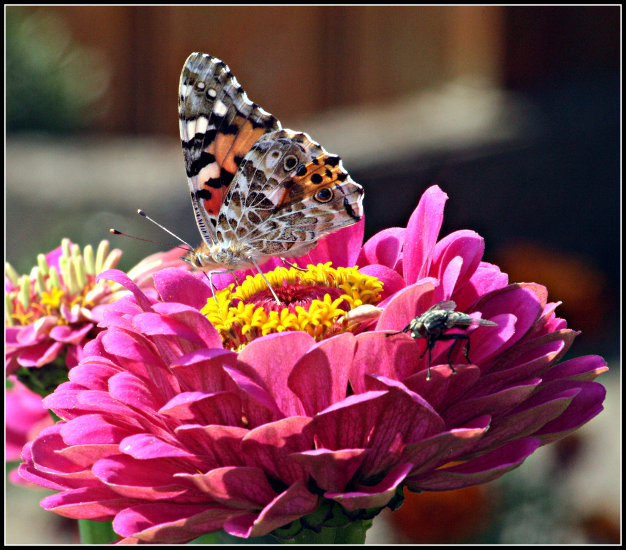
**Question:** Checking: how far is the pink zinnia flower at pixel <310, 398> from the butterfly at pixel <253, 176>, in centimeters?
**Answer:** 5.6cm.

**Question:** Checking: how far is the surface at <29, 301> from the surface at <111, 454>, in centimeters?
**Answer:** 6.8cm.

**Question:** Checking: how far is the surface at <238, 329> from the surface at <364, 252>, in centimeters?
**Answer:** 3.1cm.

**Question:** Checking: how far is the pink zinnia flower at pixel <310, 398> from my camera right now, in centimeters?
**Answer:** 13.9cm.

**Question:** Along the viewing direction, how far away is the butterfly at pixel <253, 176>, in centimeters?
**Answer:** 18.2cm.

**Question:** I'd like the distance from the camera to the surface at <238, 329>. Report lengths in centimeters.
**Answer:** 16.6cm.

